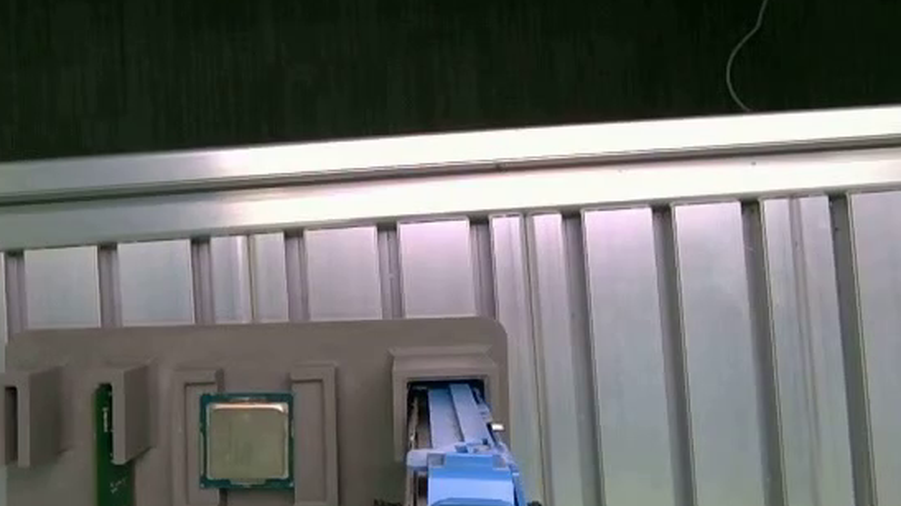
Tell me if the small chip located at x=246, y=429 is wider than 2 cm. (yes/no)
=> yes
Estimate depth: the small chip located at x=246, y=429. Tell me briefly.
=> Close to 25.7 cm.
